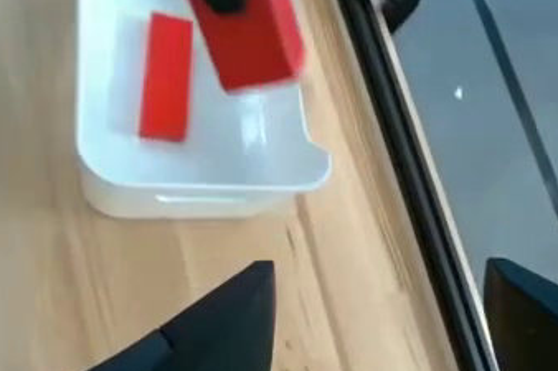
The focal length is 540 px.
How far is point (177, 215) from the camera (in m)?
0.338
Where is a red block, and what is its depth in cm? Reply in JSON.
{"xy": [169, 46], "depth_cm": 36.8}
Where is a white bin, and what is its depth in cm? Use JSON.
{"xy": [246, 162], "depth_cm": 38.5}
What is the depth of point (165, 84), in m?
0.359
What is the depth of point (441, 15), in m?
1.978
